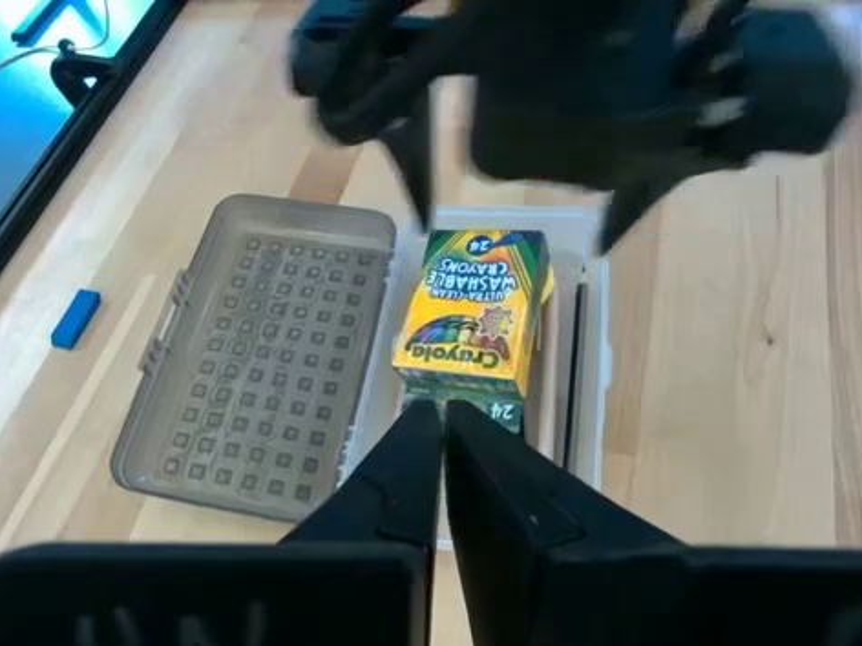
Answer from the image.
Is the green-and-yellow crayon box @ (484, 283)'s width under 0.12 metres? yes
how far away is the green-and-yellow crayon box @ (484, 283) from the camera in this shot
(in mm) about 312 millimetres
